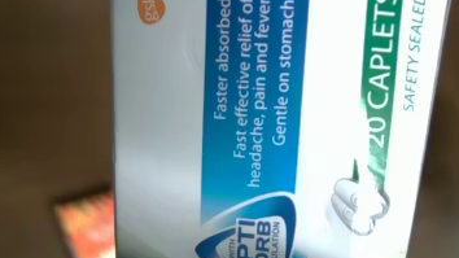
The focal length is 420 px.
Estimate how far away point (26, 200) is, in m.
0.35
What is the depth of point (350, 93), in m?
0.07
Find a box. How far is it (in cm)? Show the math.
Position in the image: (276, 43)
Edge pixels: (116, 160), (418, 187)
Size in pixels = sqrt((418 - 116)^2 + (187 - 160)^2) = 303 px
Physical size: about 5.1 cm
Depth = focal length * physical size / size in pixels = 420 * 5.1 / 303 = 7.1 cm
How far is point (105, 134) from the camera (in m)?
0.40
